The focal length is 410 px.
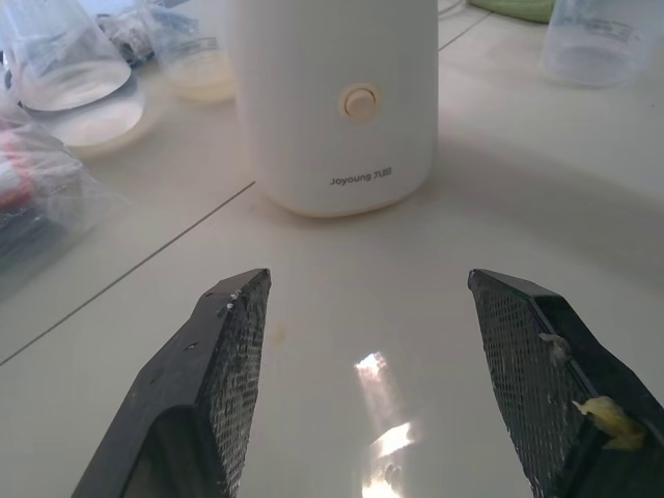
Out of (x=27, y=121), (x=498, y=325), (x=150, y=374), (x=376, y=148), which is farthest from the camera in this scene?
(x=27, y=121)

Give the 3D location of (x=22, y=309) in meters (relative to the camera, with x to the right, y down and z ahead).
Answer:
(-0.190, 0.036, 0.252)

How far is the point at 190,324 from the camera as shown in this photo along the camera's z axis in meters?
0.072

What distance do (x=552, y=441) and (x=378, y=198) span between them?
0.208 metres

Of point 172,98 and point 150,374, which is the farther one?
point 172,98

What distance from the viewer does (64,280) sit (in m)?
0.265

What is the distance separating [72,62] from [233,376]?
1.332 ft

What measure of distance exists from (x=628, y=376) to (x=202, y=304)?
7.1 cm

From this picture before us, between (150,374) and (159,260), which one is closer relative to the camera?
(150,374)

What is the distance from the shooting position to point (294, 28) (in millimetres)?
197

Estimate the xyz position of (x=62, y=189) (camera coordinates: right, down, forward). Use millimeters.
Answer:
(-185, -43, 282)

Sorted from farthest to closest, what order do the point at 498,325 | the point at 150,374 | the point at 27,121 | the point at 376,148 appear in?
1. the point at 27,121
2. the point at 376,148
3. the point at 498,325
4. the point at 150,374

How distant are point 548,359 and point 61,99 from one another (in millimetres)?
424

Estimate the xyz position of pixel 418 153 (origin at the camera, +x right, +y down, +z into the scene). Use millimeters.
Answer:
(56, -62, 258)

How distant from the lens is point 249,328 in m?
0.082

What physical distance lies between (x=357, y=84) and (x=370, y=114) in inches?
0.76

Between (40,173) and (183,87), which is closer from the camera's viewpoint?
(40,173)

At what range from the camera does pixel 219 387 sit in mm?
63

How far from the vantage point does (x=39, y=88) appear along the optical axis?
358 millimetres

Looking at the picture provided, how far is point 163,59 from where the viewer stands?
1.294 feet

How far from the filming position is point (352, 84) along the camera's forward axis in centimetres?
21.1

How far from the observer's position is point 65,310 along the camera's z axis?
0.250 m
